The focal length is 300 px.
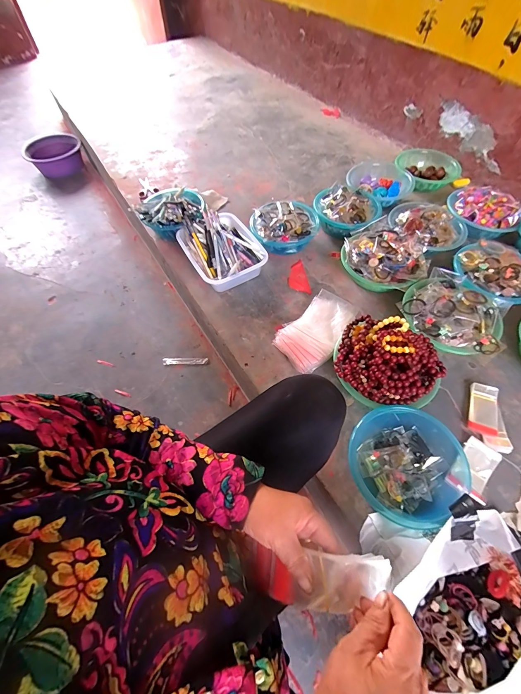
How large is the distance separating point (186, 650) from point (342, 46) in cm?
196.5

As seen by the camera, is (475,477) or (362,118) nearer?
(475,477)

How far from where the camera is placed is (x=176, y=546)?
238 millimetres

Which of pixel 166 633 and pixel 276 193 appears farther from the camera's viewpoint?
pixel 276 193

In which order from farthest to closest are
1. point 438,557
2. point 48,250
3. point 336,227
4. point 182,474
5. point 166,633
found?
1. point 48,250
2. point 336,227
3. point 438,557
4. point 182,474
5. point 166,633

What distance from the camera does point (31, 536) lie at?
181 mm

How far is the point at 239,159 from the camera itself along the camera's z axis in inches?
51.33

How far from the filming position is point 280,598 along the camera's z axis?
12.10 inches

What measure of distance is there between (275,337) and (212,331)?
204 millimetres

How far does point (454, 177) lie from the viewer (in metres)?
1.144

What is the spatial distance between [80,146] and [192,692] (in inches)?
85.14

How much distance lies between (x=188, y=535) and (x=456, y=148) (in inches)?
60.96

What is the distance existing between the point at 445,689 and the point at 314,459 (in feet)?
1.228

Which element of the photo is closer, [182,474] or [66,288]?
[182,474]

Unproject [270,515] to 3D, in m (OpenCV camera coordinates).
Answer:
(0.010, 0.174, 0.305)

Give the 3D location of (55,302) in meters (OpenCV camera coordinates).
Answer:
(-0.835, -0.181, 1.203)

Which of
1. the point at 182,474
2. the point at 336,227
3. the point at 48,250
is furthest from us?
the point at 48,250

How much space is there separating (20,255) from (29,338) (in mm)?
526

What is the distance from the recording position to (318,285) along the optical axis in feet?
3.012

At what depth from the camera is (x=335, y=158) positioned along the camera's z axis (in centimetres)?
129.6

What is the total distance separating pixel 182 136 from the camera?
1395 mm

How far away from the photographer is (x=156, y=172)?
1306 millimetres

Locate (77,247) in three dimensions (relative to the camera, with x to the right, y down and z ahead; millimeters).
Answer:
(-844, -462, 1369)
